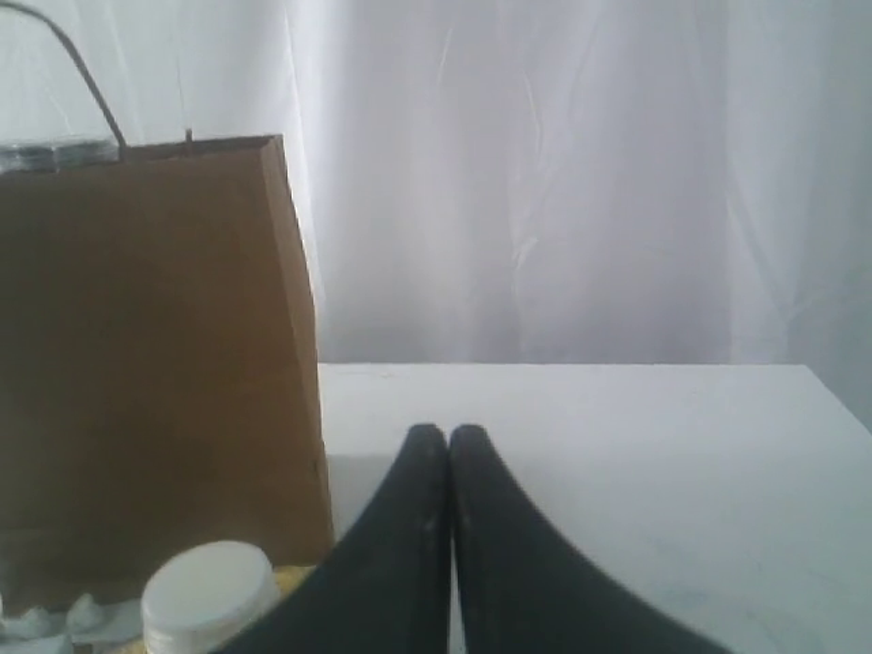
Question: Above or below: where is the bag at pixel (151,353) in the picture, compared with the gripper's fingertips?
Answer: In the picture, the bag at pixel (151,353) is above the gripper's fingertips.

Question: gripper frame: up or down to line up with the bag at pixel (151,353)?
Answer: To aim directly at the bag at pixel (151,353), the end effector must shift, in its own frame, down.

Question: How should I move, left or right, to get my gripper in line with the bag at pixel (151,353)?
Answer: To line up with the bag at pixel (151,353), the gripper must shift left.

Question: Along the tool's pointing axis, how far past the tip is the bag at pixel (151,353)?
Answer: Along where the gripper points, the separation between its tips and the bag at pixel (151,353) is 10.2in.

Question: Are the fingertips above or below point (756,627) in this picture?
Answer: The fingertips appear above point (756,627) in the picture.

